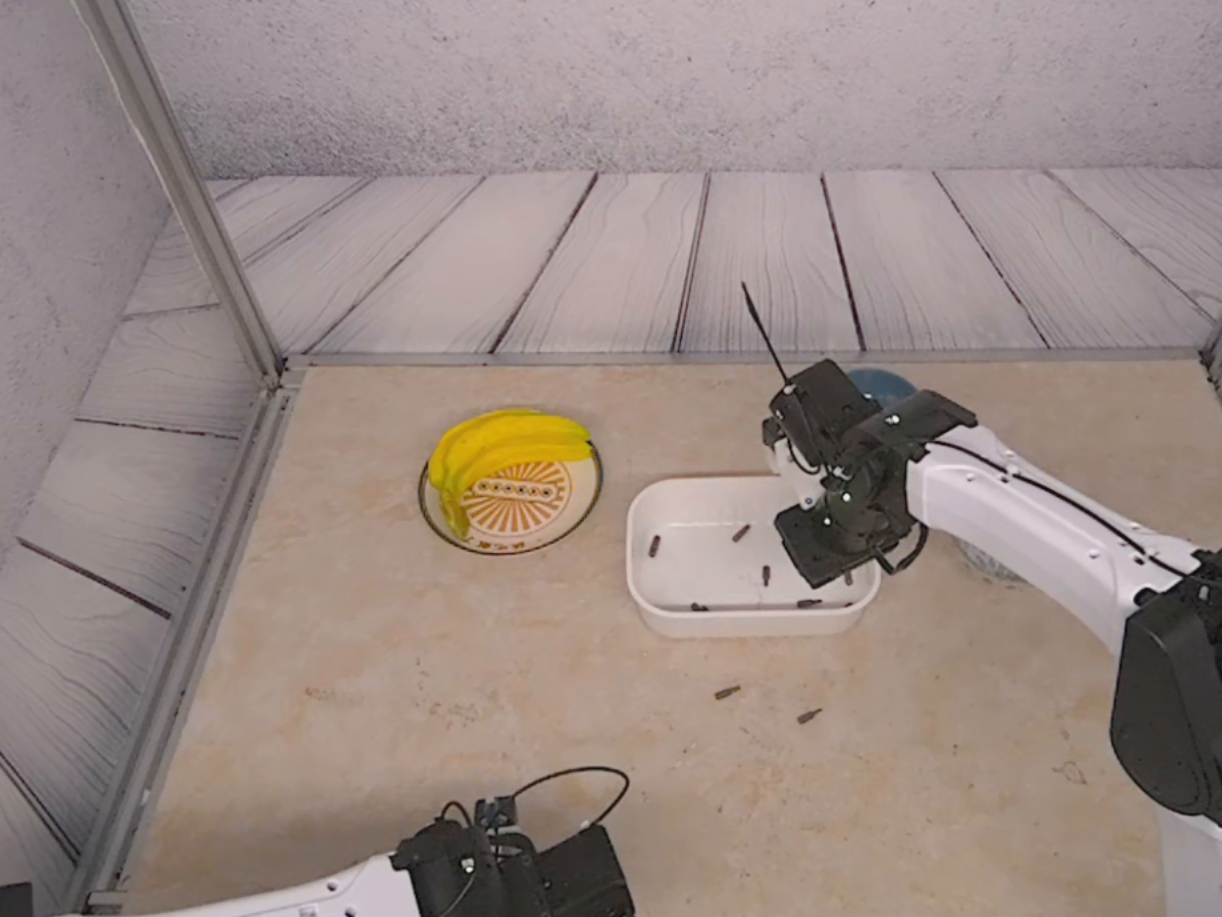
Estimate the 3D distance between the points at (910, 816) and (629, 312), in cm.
64.5
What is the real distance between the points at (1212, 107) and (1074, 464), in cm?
39.6
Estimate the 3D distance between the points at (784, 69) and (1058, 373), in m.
0.51
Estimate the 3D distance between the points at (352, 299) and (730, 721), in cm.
67.4
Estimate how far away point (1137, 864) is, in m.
0.85
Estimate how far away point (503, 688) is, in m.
0.96
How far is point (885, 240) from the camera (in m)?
1.14
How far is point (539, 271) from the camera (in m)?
1.17
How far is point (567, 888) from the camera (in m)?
0.63
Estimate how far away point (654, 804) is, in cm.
88.3
